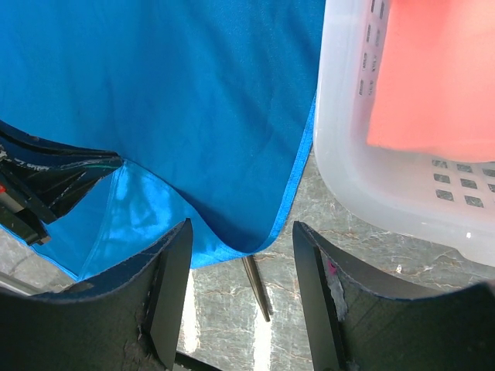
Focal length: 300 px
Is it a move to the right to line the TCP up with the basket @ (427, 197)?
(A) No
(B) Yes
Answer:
B
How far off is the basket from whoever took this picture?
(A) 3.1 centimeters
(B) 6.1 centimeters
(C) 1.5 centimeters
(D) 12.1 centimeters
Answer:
D
